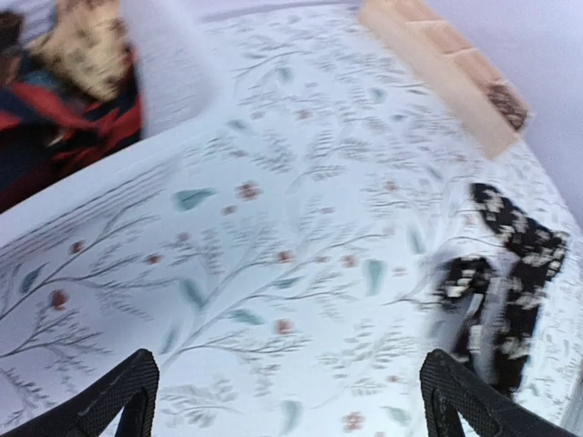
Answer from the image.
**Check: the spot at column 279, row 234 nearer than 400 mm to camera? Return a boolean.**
True

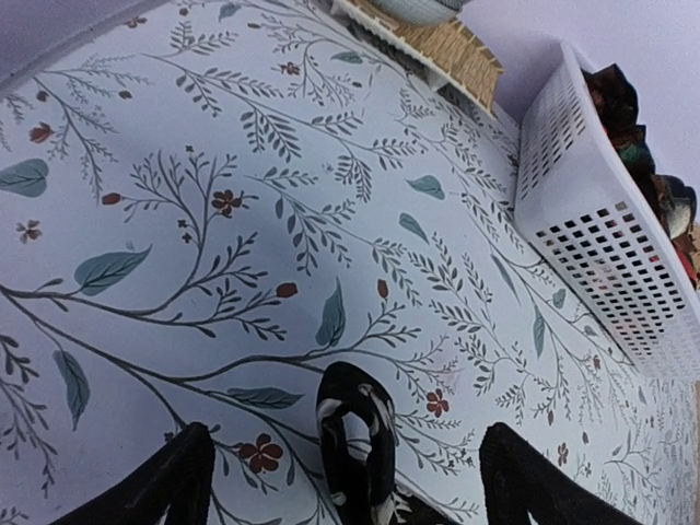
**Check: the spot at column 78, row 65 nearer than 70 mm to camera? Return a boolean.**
False

